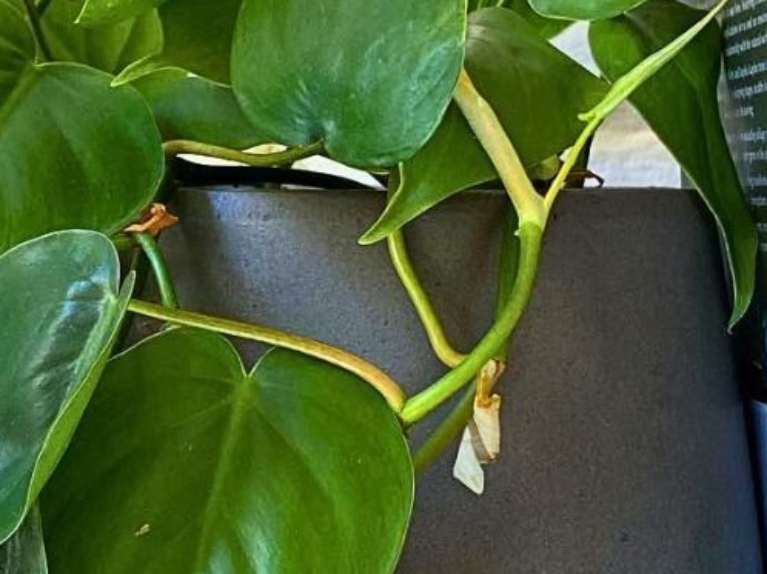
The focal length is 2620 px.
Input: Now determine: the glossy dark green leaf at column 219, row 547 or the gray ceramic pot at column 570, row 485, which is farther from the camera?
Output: The gray ceramic pot
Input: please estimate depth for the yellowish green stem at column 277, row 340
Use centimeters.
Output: 48.6 centimeters
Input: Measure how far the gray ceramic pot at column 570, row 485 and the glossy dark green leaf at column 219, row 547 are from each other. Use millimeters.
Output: 102 millimeters
